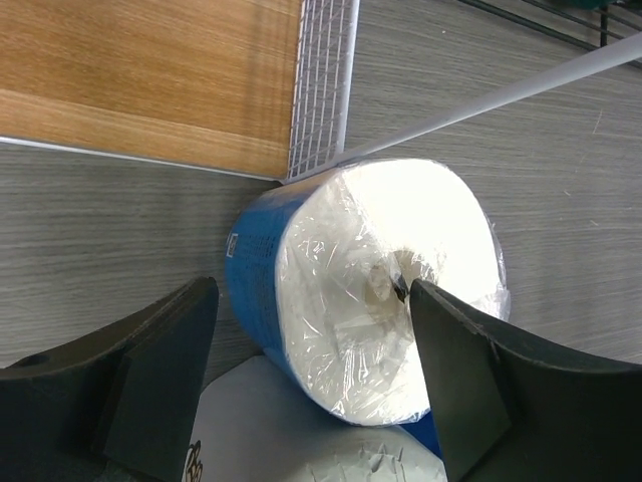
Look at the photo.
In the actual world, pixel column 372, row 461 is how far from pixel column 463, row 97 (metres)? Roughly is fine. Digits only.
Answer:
0.26
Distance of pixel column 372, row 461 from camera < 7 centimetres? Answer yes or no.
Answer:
No
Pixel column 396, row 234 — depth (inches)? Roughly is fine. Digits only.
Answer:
6
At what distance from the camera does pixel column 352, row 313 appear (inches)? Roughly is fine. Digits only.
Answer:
6
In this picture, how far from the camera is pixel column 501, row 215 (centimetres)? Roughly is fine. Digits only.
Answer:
32
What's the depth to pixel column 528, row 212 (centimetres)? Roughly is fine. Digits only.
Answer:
33
